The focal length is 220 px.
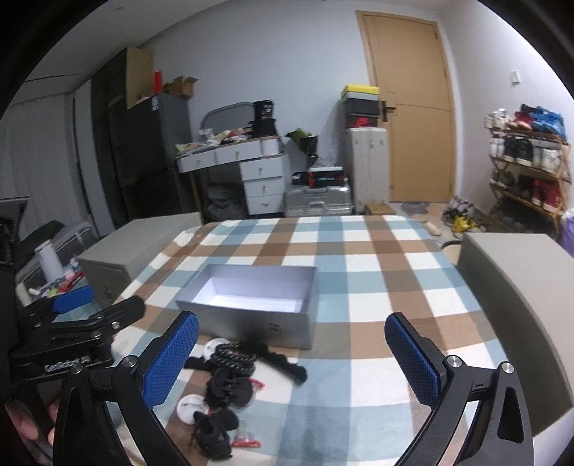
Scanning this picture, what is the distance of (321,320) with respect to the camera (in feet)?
0.96

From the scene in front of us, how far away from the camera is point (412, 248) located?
0.43m

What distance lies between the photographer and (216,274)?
0.35 m

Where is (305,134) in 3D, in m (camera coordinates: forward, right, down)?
(1.743, 0.153, -0.832)

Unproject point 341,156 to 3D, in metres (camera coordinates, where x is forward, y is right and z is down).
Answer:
(2.009, 0.513, -0.741)

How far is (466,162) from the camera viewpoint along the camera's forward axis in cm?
164.5

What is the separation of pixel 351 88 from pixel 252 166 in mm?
1020

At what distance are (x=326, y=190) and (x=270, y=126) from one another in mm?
729

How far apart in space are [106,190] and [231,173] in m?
1.70

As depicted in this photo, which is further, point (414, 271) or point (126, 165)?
point (126, 165)

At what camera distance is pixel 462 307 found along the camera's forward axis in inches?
9.83

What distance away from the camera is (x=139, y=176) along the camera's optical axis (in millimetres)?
1896

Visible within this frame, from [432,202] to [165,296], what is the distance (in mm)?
2462

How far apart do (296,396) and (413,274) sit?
29.1 cm

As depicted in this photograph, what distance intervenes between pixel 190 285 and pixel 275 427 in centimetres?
22.6

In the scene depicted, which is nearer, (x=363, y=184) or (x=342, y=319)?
(x=342, y=319)

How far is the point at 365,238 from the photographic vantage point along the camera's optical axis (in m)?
0.51

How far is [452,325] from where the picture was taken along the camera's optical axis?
0.23 m

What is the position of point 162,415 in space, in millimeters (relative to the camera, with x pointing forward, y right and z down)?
(157, -146, 204)

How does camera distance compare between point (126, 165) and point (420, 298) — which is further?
point (126, 165)

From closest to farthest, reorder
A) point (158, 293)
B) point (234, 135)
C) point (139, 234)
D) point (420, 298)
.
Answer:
point (420, 298) < point (158, 293) < point (139, 234) < point (234, 135)

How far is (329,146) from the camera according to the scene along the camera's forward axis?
1.99 metres

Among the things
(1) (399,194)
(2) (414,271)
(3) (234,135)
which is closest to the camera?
(2) (414,271)
